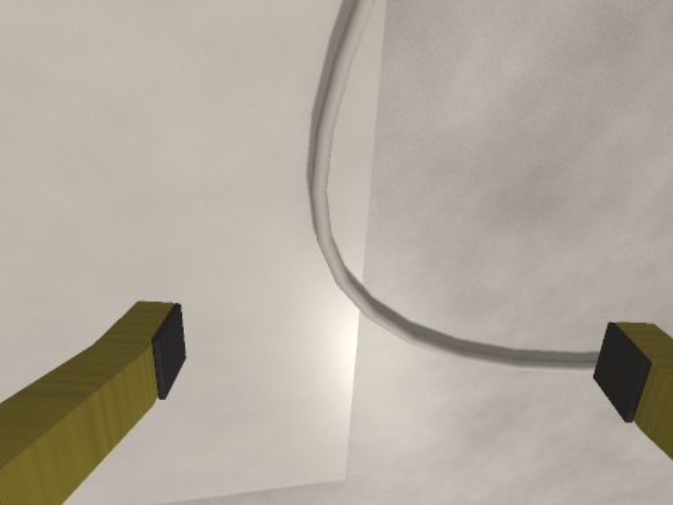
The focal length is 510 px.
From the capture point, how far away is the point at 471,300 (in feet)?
0.743

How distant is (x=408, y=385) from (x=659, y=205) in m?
0.135

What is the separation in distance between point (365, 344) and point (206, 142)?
116 mm

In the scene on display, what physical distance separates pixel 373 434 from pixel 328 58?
196 mm

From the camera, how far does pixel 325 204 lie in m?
0.178

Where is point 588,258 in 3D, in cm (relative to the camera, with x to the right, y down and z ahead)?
(10.9, 0.3, 22.4)

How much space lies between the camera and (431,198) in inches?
7.53

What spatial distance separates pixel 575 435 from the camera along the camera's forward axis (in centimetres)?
30.8

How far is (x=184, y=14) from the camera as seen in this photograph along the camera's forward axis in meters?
0.141

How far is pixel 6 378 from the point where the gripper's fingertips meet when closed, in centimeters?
17.7

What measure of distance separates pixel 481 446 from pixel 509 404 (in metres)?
0.037

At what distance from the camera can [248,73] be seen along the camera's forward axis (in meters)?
0.153

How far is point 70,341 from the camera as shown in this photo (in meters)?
0.200

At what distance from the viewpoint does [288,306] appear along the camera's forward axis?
209mm

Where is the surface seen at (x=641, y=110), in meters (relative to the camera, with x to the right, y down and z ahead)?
(0.109, -0.051, 0.185)

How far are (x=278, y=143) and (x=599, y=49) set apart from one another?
109 millimetres

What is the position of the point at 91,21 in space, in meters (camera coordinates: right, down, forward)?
(-0.067, -0.063, 0.137)

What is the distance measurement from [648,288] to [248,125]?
0.652 ft

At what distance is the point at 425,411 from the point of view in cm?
26.8
